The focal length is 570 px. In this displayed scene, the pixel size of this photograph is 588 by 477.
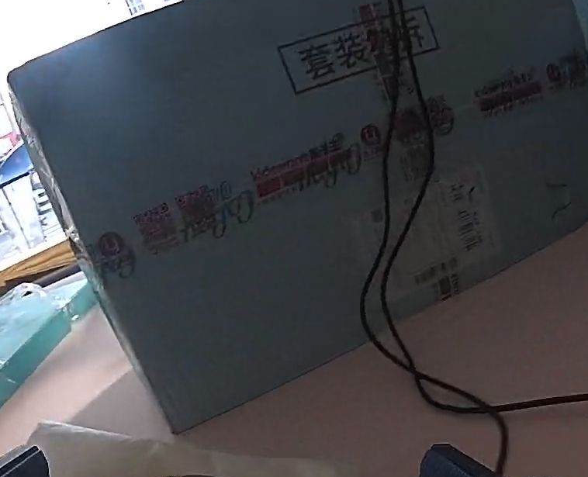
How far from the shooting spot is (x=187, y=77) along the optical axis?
0.38 meters

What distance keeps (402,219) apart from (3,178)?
361.9 cm

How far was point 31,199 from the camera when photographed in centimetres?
354.2

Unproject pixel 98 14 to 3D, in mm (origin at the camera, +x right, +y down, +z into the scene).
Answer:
(-1243, -1522, 3496)

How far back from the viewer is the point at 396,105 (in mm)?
432

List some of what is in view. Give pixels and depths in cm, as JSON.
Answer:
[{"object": "teal carton", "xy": [248, 197], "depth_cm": 40.5}]

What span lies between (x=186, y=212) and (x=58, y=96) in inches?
4.64

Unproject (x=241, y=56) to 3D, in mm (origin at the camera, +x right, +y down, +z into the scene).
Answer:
(-34, -128, 390)

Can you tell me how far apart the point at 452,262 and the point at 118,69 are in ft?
0.99

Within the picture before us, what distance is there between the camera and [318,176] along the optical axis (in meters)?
0.42

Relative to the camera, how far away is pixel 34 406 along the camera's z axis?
546 mm

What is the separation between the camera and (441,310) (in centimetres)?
46.4

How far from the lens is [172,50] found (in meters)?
0.37

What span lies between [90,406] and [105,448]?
234mm

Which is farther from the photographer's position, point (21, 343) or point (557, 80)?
point (21, 343)

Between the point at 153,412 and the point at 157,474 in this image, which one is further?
the point at 153,412

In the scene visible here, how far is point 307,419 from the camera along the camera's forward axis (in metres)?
0.38

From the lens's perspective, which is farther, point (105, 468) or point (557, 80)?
point (557, 80)
